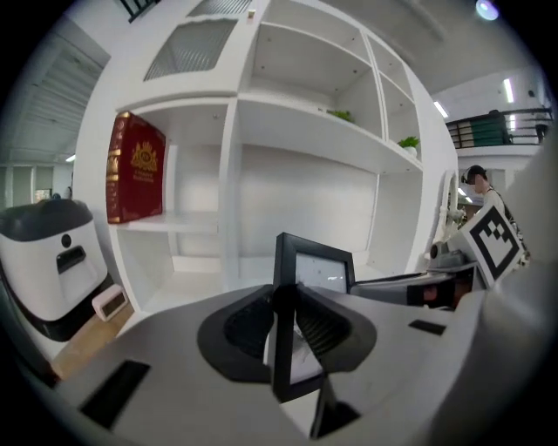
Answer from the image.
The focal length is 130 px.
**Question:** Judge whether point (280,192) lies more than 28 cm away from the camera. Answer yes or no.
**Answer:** yes

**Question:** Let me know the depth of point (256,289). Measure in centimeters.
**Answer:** 10.0 cm

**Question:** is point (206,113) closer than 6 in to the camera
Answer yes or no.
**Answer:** no

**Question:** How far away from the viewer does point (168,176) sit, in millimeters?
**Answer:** 396 mm

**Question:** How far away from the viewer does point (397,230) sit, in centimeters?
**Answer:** 49.7 cm

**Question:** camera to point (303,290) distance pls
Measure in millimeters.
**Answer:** 99 mm

